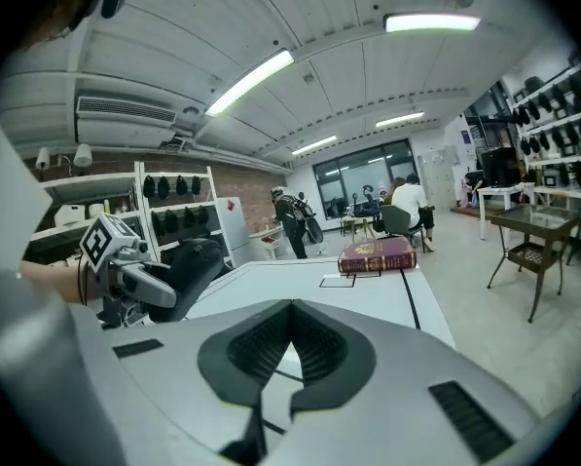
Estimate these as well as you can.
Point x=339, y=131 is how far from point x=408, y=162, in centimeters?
roughly 267.7 cm
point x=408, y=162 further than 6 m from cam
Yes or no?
No.
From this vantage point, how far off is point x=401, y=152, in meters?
Close to 3.801 m.
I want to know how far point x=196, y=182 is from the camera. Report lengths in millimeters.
Estimated at 1728 mm.
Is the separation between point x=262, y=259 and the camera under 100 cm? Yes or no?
No.
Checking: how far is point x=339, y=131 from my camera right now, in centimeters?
The camera is 350.5 cm from point x=339, y=131.
